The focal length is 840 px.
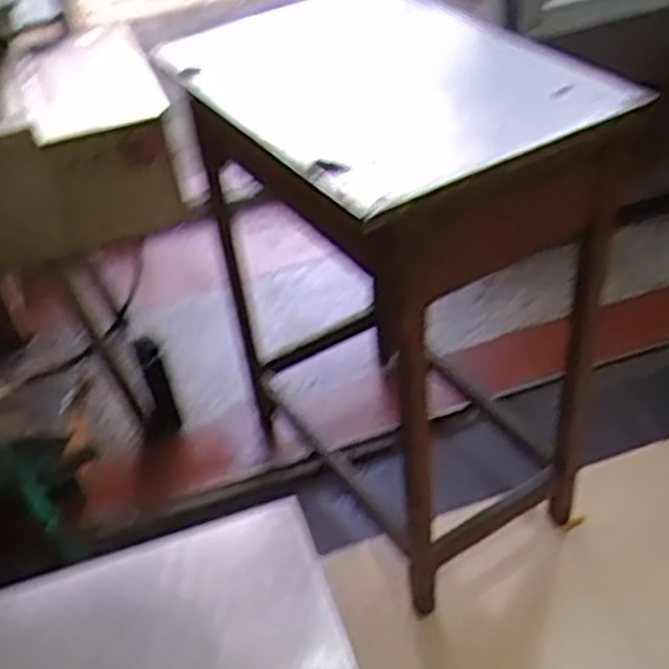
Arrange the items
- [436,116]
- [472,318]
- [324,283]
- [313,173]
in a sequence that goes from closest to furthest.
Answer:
1. [313,173]
2. [436,116]
3. [472,318]
4. [324,283]

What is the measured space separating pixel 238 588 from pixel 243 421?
1035 millimetres

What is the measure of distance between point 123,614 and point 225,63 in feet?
2.966

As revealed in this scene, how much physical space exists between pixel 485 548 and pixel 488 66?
785 millimetres

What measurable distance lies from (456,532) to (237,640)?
30.12 inches

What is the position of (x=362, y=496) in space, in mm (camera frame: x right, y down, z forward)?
(51, 296, 1526)

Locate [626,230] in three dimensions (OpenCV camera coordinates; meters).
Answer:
(0.648, -0.231, 1.863)

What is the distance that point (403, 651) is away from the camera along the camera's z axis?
1.342 metres

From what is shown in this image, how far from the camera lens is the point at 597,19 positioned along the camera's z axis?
161.6 centimetres

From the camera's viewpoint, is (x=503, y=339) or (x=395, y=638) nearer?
(x=395, y=638)

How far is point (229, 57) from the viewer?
1330 mm

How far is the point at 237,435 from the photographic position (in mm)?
1797

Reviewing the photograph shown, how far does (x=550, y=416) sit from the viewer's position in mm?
1706

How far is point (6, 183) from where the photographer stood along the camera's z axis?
5.049ft

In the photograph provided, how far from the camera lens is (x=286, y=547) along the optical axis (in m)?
0.769

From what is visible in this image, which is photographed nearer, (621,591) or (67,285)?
(621,591)

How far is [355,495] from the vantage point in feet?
5.039

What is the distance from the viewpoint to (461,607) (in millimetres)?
1392

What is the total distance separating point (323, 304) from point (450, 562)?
858 mm

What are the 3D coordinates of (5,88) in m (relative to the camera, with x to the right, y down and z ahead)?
(-0.553, -0.412, 1.457)

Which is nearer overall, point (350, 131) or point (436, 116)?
point (436, 116)

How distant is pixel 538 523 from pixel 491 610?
0.176 metres

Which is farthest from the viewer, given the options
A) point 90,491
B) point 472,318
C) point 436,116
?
point 472,318
